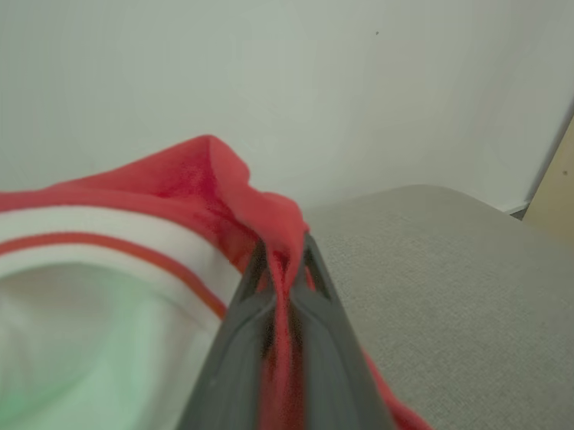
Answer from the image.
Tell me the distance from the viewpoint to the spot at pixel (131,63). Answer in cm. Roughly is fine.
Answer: 42 cm, roughly.
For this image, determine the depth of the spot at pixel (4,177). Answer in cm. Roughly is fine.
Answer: Maybe 39 cm.
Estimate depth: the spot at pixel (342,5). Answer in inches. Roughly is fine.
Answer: About 21 in.
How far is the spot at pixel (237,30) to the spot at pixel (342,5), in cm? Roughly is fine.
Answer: Close to 17 cm.
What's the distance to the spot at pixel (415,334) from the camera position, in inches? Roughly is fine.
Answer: Depth: 12 in.
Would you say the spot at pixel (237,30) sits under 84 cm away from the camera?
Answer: Yes.
